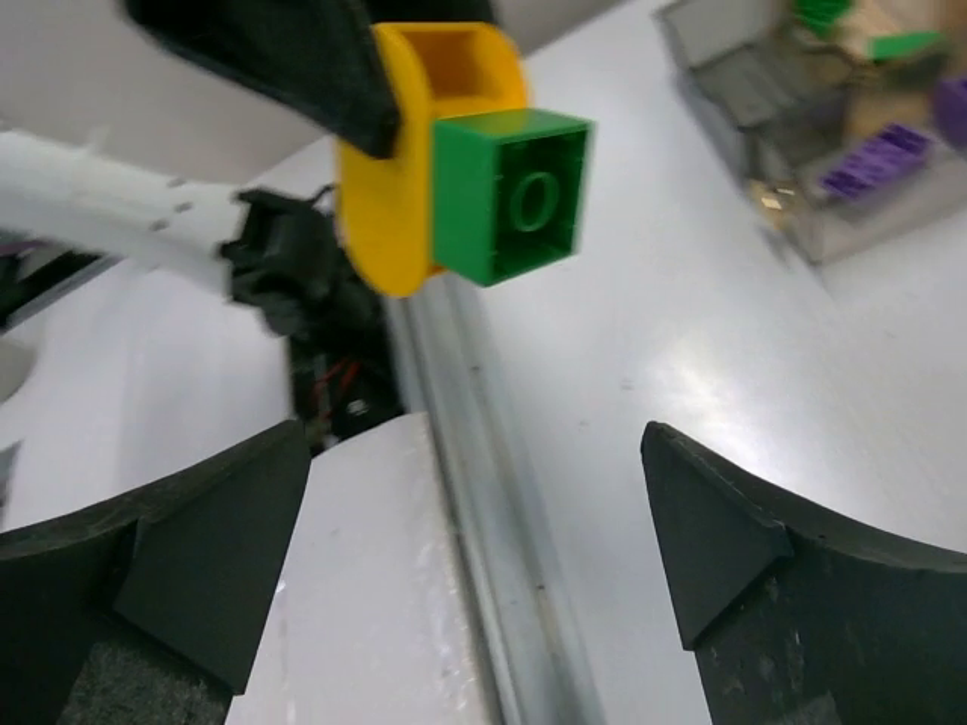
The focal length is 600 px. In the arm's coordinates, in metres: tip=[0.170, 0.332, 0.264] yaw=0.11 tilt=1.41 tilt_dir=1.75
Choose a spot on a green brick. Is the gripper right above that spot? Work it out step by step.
Green brick: pixel (508, 166)
Spot straight below the gripper: (655, 587)
Error right in the picture ≈ 0.027 m, ignoring height (the point only appears left of the landing spot because of the viewpoint)
Error up in the picture ≈ 0.039 m
Picture right, in the arm's axes = (cos(yaw), sin(yaw)) = (cos(0.11), sin(0.11)) = (0.994, 0.110)
Picture up, in the arm's axes = (-sin(yaw), cos(yaw)) = (-0.110, 0.994)
Move = error right * picture right + error up * picture up = 0.027 * (0.994, 0.110) + 0.039 * (-0.110, 0.994) = (0.023, 0.042) m
New position = tip + move = (0.170, 0.332) + (0.023, 0.042) = (0.193, 0.374) m
Length of the move = sqrt(0.023^2 + 0.042^2) = 0.048 m
Lined up (within 0.02 m)? 0.048 >= 0.02, so no
